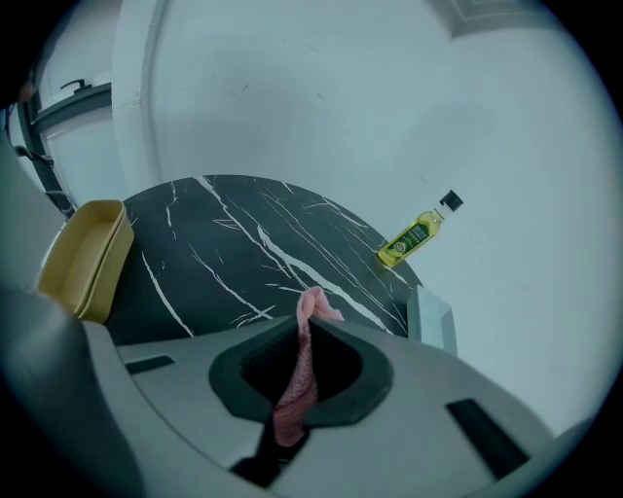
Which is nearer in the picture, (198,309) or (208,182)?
(198,309)

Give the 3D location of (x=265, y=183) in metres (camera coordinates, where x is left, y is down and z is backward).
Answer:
(0.109, -0.152, -0.334)

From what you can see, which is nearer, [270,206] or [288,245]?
[288,245]

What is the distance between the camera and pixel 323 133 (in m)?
0.490

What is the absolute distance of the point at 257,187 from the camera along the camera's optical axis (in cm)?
31.2

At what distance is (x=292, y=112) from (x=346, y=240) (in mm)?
469

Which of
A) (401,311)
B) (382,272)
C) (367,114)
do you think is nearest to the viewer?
(401,311)

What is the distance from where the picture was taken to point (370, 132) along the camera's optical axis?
529mm

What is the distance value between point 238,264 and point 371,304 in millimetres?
230

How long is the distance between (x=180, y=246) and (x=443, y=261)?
2.385ft

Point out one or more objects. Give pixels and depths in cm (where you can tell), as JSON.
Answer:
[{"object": "cloth", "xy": [301, 374], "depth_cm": 9.2}, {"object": "yellow bowl", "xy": [89, 257]}]

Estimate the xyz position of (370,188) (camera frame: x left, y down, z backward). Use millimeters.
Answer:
(-308, -295, -692)

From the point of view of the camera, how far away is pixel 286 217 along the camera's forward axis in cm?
28.9

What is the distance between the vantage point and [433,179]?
437mm

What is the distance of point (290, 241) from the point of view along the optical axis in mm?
256

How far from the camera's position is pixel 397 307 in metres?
0.261

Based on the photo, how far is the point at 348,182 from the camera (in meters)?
0.728

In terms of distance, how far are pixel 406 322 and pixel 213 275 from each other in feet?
1.145
